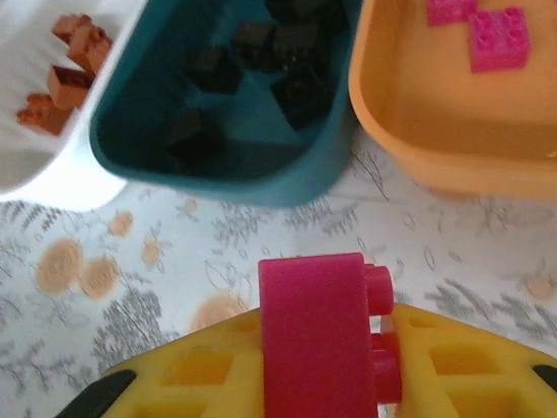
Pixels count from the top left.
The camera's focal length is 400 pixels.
the pink brick at pixel (499, 38) width across: 3.2 cm
deeper of the pink brick at pixel (499, 38) and the brown-orange lego at pixel (39, 114): the brown-orange lego
camera depth of the orange tub: 22.6 cm
line length the pink brick at pixel (499, 38) to the orange tub at pixel (538, 131): 6.0 cm
